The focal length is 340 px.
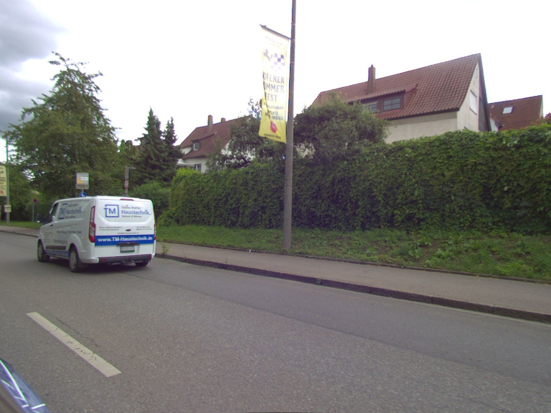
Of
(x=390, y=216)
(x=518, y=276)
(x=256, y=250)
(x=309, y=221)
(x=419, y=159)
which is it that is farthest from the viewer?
(x=309, y=221)

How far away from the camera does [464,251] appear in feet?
29.3

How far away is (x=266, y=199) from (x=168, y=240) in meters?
6.82

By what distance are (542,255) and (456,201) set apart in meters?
2.86

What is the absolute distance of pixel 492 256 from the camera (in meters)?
8.17

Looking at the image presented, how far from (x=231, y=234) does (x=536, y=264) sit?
35.8 ft

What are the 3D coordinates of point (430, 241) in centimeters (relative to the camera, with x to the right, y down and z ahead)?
(445, 97, 977)

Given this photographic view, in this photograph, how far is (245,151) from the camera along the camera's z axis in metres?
21.5

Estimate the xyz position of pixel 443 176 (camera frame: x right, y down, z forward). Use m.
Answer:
(5.07, -0.87, 10.24)

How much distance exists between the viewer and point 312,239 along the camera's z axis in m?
12.5

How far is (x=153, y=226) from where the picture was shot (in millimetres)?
8609

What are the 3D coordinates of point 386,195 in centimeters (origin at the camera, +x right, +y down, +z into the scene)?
(375, -36, 1157)

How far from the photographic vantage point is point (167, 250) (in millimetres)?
8927

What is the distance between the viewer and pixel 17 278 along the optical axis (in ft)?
25.6

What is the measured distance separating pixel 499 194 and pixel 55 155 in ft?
96.2

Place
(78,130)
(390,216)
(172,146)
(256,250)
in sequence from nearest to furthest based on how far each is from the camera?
(390,216)
(256,250)
(78,130)
(172,146)

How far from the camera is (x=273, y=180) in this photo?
589 inches

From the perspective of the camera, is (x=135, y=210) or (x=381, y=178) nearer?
(x=135, y=210)

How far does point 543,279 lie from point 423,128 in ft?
53.5

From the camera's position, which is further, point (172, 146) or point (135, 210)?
point (172, 146)

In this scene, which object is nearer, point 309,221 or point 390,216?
point 390,216

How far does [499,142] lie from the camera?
9.55 metres

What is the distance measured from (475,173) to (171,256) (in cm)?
877
